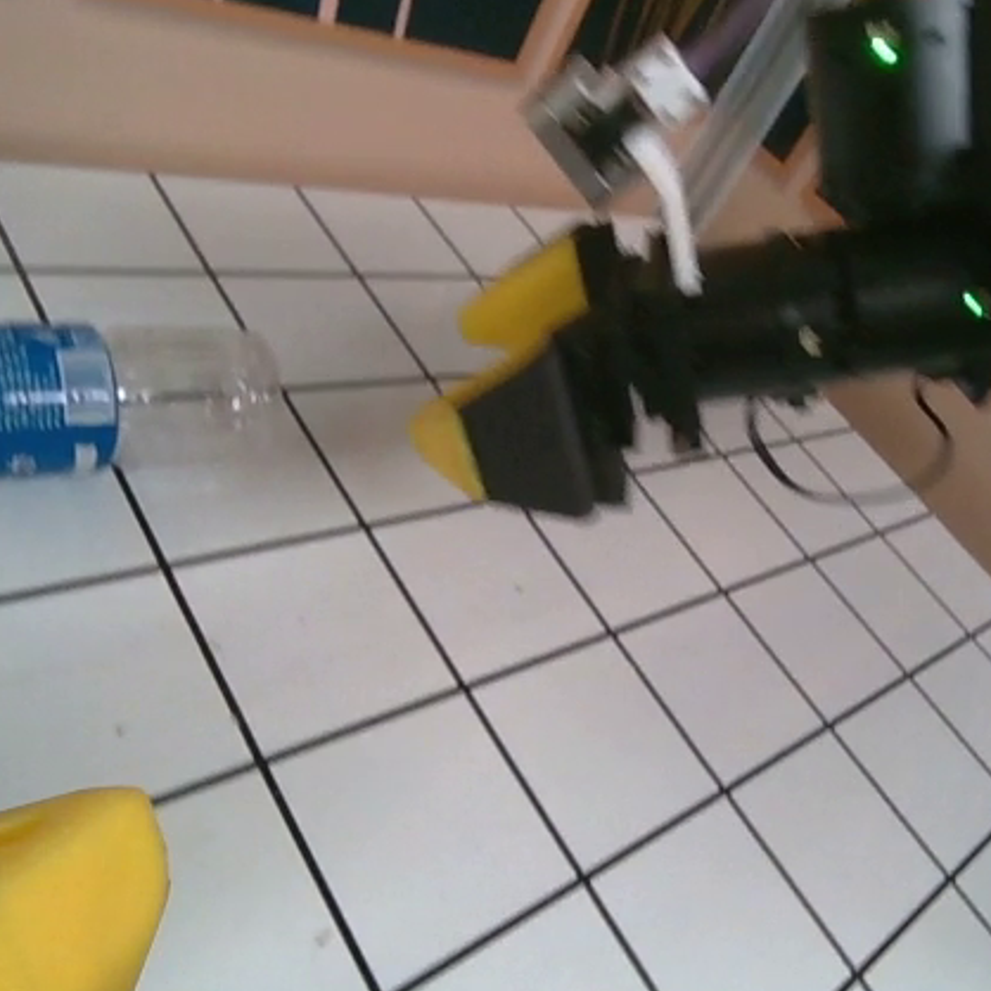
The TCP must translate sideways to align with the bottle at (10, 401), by 0.232 m left.
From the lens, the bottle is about 0.356 m away.
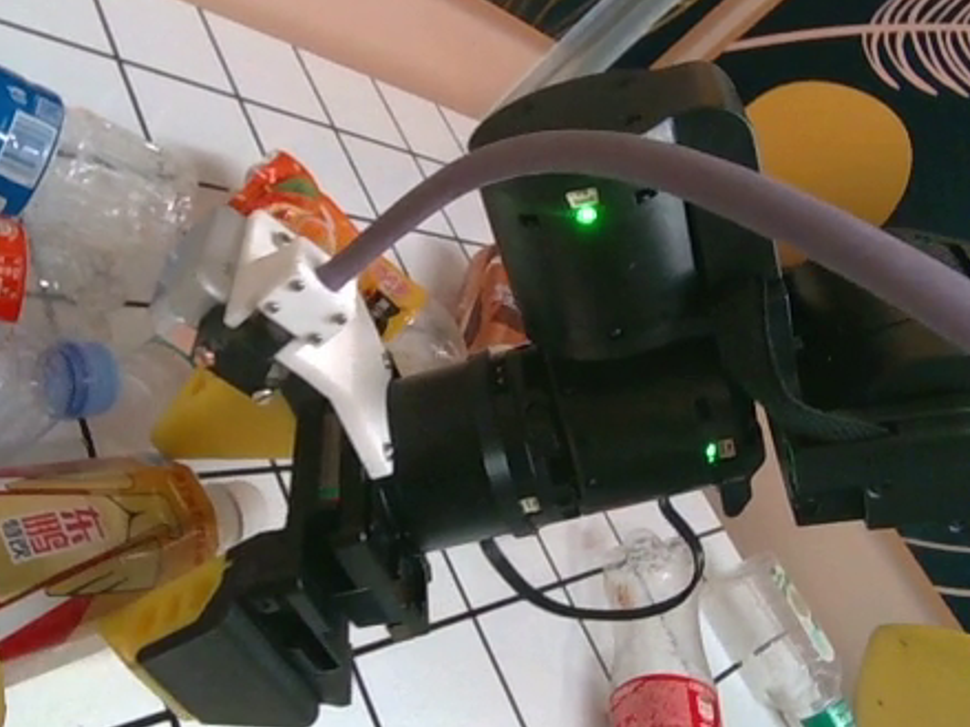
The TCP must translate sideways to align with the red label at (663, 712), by 0.133 m right.
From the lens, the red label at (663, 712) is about 0.476 m away.
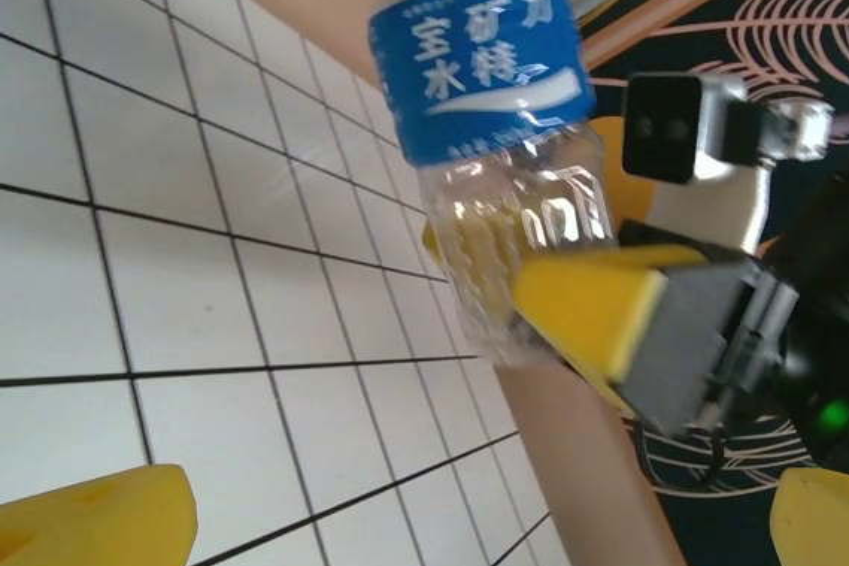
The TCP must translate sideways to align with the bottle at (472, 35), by 0.003 m left.
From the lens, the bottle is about 0.160 m away.
